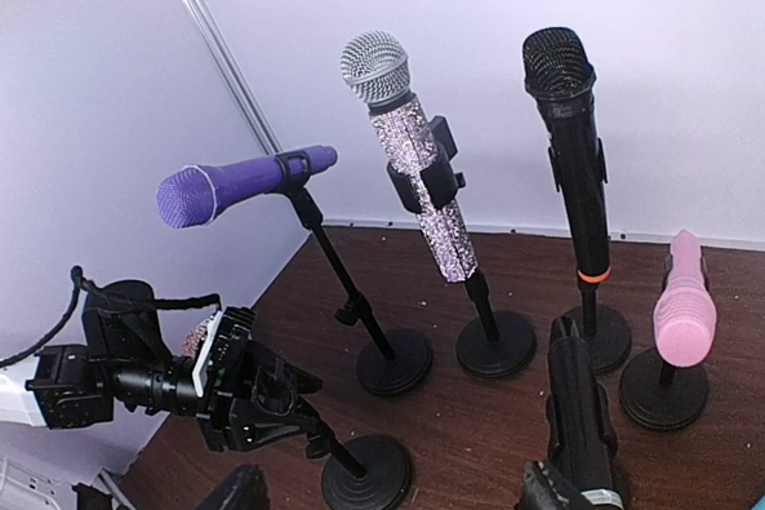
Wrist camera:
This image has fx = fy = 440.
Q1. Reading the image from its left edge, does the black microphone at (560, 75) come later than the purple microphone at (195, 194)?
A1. yes

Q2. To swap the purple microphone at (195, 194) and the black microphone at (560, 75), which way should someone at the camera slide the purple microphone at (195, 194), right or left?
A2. right

